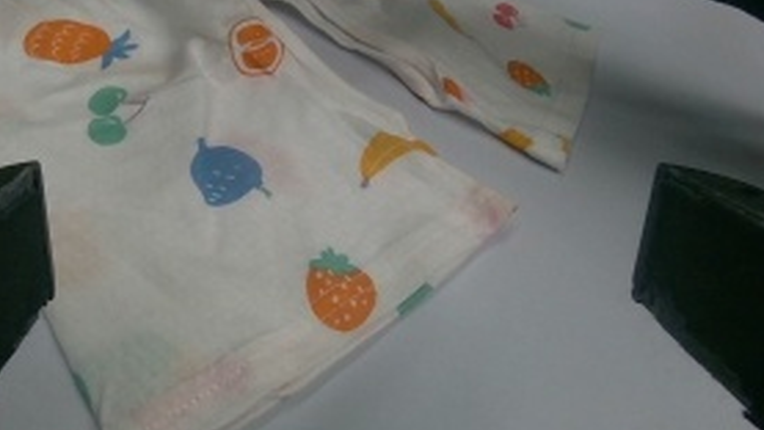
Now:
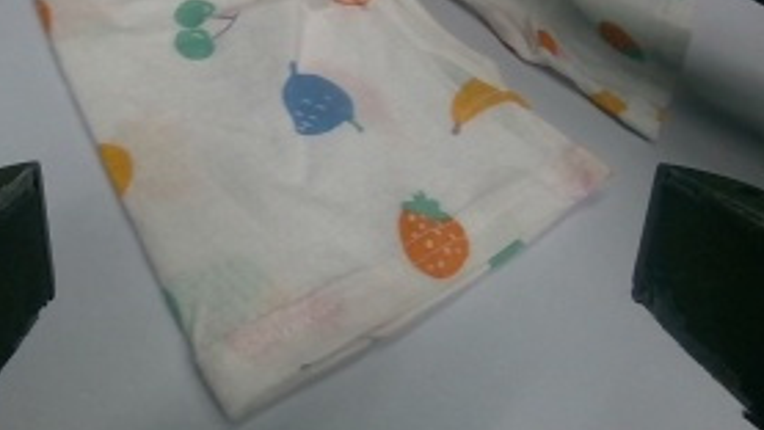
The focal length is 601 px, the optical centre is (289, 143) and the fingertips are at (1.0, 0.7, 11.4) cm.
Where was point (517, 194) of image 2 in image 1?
[424, 239]
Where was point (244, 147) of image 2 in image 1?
[154, 225]
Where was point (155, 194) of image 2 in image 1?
[66, 280]
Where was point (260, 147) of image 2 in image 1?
[170, 223]
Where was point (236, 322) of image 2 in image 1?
[143, 397]
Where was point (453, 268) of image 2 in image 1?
[359, 320]
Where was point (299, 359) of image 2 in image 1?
[204, 428]
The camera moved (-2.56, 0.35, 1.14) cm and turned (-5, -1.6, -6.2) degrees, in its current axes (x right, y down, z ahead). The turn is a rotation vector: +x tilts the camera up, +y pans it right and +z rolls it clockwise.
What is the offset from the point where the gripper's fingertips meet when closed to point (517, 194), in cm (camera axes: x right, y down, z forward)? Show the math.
Match in image 1: (424, 239)
Lens distortion: small
Corrected for the turn = (424, 239) rotated by (5, 1.6, 6.2) degrees = (432, 201)
Parallax in x = 432 - 517 = -85 px
Pixels from centre = 432 - 289 = 143 px
Depth = (focal length * move right - pixels from centre * move ahead) / parallax = (601 * (-2.56) - 143 * 1.14) / (-85) = (-1538.56 - 163.02) / (-85) = -1701.58 / (-85) = 20.0 cm
Right of the camera = (x - centre x) * depth / focal length = (517 - 289) * 20.0 / 601 = 7.6 cm
Down from the camera = (y - centre y) * depth / focal length = (194 - 143) * 20.0 / 601 = 1.7 cm
From the fingertips = (right, down, depth) - fingertips = (7.6, 1.7, 20.0) - (1.0, 0.7, 11.4) = (6.6, 1.0, 8.6) cm
Between the fingers? no
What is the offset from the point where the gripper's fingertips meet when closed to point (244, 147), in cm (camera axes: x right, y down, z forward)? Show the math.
Match in image 1: (154, 225)
Lens distortion: small
Corrected for the turn = (154, 225) rotated by (5, 1.6, 6.2) degrees = (167, 158)
Parallax in x = 167 - 244 = -77 px
Pixels from centre = 167 - 289 = -122 px
Depth = (focal length * move right - pixels from centre * move ahead) / parallax = (601 * (-2.56) - (-122) * 1.14) / (-77) = (-1538.56 - (-139.08)) / (-77) = -1399.48 / (-77) = 18.2 cm
Right of the camera = (x - centre x) * depth / focal length = (244 - 289) * 18.2 / 601 = -1.4 cm
Down from the camera = (y - centre y) * depth / focal length = (147 - 143) * 18.2 / 601 = 0.1 cm
From the fingertips = (right, down, depth) - fingertips = (-1.4, 0.1, 18.2) - (1.0, 0.7, 11.4) = (-2.4, -0.6, 6.8) cm
Between the fingers? no
